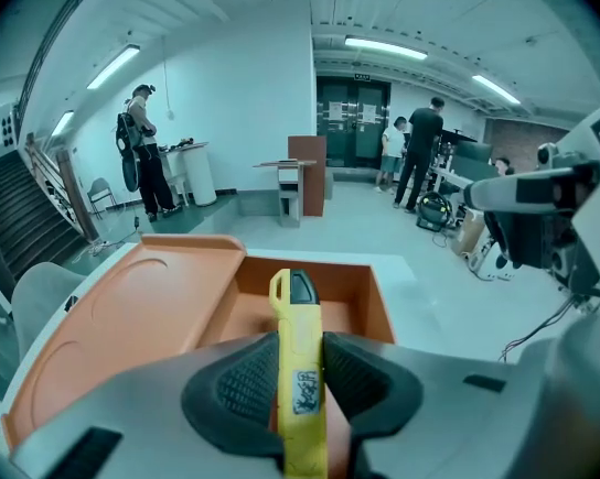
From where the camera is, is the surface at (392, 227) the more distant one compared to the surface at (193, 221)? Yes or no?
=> Yes.
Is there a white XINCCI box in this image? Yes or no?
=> No.
